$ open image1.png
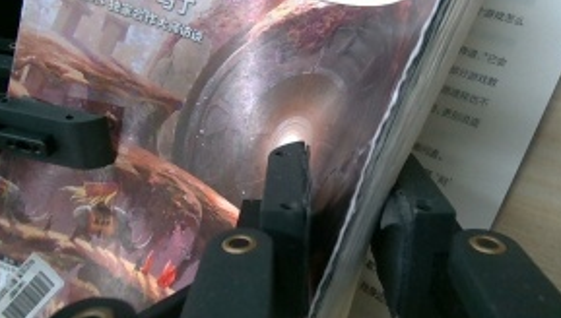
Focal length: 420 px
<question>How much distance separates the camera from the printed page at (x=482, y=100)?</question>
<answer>~14.7 cm</answer>
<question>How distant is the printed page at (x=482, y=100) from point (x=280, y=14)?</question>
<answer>~7.9 cm</answer>
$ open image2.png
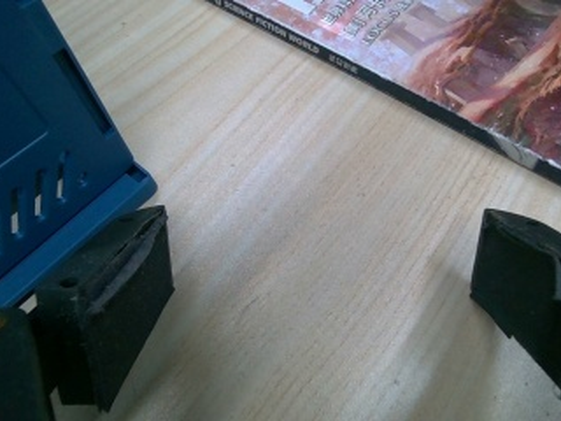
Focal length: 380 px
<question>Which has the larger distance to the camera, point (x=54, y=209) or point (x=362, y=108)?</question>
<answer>point (x=362, y=108)</answer>
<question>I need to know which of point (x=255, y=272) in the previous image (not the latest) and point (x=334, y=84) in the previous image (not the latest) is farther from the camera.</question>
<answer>point (x=334, y=84) in the previous image (not the latest)</answer>
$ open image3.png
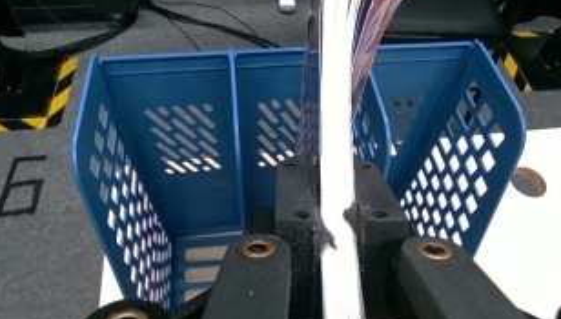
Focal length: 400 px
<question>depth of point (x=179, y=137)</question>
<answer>~31.8 cm</answer>
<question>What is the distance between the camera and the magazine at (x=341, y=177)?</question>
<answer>~8.9 cm</answer>
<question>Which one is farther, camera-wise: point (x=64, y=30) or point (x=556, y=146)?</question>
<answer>point (x=64, y=30)</answer>
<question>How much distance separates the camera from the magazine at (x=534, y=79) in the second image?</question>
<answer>~13.0 cm</answer>
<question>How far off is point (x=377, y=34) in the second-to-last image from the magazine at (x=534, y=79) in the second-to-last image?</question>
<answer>~5.8 cm</answer>
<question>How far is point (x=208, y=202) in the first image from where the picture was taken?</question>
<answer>~14.8 cm</answer>
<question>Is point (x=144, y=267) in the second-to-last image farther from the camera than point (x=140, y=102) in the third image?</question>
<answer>no</answer>
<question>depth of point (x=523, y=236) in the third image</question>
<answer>~48.4 cm</answer>
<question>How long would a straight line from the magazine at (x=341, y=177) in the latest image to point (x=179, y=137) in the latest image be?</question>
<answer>~24.8 cm</answer>
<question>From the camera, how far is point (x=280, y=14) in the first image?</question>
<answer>~12.2 cm</answer>
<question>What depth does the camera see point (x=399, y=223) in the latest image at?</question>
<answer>~8.0 cm</answer>
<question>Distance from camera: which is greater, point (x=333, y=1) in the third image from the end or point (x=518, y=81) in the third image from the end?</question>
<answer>point (x=518, y=81) in the third image from the end</answer>
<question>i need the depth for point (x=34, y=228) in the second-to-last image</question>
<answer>~10.0 cm</answer>
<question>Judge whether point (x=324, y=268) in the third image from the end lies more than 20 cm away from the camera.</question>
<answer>no</answer>
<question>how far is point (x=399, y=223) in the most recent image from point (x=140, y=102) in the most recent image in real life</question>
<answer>~24.1 cm</answer>
